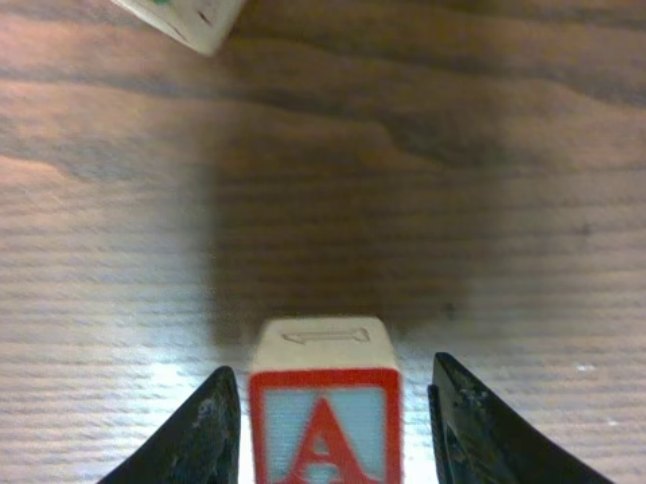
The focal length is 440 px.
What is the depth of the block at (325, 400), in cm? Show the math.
Physical size ~ 2.8 cm
Endpoints: (250, 400), (400, 400)
Apparent size = 400 - 250 = 150 px
Distance from the camera = focal length * physical size / apparent size = 440 * 2.8 / 150 = 8.2 cm
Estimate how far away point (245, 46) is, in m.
0.103
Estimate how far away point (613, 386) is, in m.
0.113
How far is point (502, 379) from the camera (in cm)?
11.3
